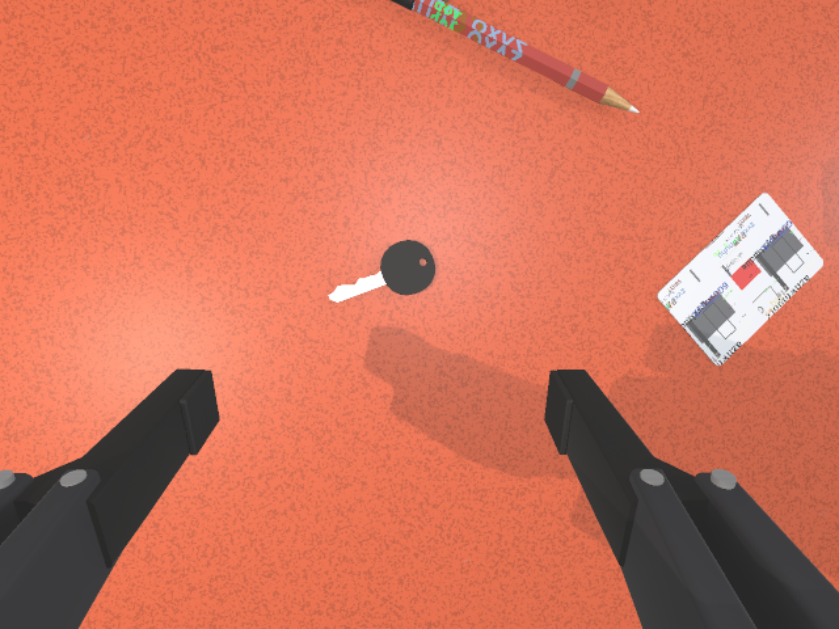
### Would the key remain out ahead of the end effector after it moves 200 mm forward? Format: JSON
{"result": false}

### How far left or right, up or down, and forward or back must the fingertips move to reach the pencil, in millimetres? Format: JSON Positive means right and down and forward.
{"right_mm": 63, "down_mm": -115, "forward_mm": 142}

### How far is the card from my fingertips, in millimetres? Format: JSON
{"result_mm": 224}

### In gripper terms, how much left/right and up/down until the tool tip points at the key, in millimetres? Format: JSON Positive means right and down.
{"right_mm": 1, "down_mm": -10}

